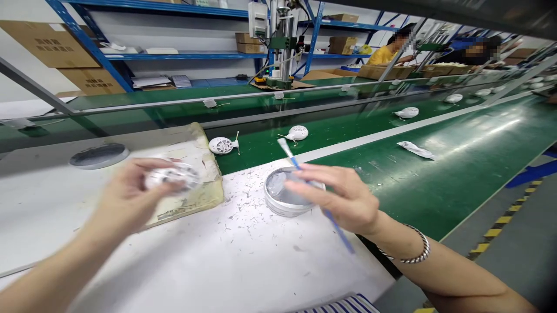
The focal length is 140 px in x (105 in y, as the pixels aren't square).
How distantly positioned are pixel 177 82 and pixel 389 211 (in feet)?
8.479

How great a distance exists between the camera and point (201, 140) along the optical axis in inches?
15.39

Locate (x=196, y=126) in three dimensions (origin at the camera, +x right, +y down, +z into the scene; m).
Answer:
(-0.268, -0.137, 0.468)

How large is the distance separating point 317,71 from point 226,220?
7.599 feet

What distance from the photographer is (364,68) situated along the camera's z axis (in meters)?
1.242

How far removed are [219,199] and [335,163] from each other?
31.5cm

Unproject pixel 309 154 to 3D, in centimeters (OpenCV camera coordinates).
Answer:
(10.6, -1.0, 41.4)

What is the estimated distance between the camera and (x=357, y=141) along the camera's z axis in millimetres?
470

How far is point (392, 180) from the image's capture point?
0.351m

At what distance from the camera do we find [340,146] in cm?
44.5

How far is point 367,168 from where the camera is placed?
14.91 inches

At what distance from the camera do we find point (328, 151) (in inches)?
16.56

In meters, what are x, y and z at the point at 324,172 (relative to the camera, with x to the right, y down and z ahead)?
(0.051, 0.022, 0.140)

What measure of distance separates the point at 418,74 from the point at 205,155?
2104 millimetres

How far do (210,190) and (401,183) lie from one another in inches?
18.17

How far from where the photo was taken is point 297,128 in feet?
1.449

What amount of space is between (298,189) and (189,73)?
2726 mm

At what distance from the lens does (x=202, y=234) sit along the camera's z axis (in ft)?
0.775
